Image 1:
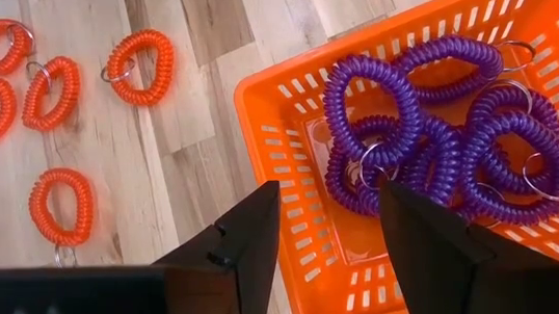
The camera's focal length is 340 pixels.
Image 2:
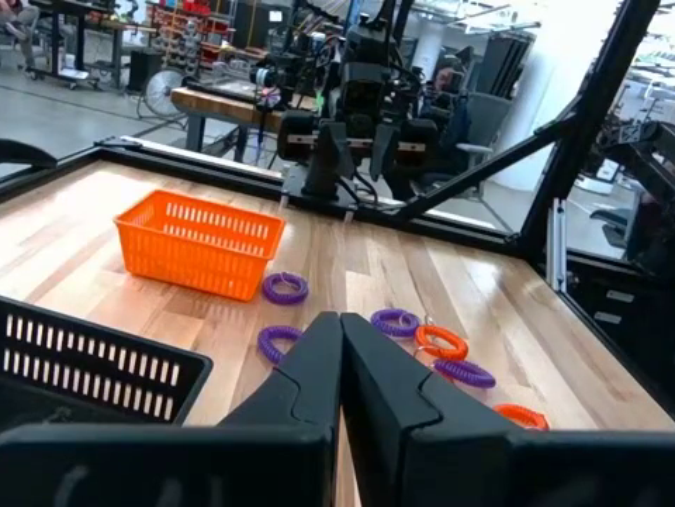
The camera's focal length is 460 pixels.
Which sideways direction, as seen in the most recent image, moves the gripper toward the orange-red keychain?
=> right
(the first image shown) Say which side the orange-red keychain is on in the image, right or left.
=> left
